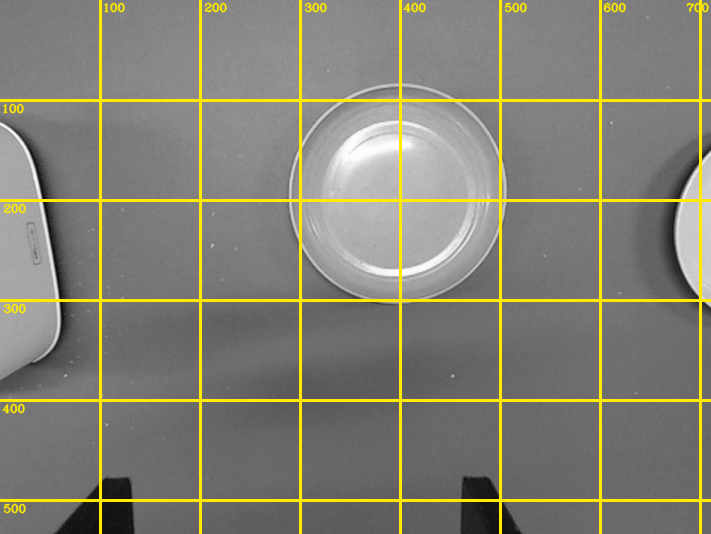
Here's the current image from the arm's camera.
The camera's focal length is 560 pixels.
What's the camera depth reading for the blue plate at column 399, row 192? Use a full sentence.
The photo places the blue plate at column 399, row 192 at a depth of 20.6 in.
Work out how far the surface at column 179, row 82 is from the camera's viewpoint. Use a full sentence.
The range from the camera to the surface at column 179, row 82 is 19.9 in.
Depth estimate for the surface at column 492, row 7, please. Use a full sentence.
The depth of the surface at column 492, row 7 is 20.2 in.
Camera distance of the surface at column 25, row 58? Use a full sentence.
The range from the camera to the surface at column 25, row 58 is 19.5 in.
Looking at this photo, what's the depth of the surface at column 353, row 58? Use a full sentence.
The camera sees the surface at column 353, row 58 at a depth of 20.1 in.
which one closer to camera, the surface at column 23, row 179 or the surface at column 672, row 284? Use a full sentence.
In the comparison between the surface at column 23, row 179 and the surface at column 672, row 284, the closer to the camera is the surface at column 23, row 179.
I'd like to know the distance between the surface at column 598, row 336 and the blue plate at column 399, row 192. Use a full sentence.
The 3D distance between the surface at column 598, row 336 and the blue plate at column 399, row 192 comes to 9.8 in.
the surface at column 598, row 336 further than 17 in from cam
yes
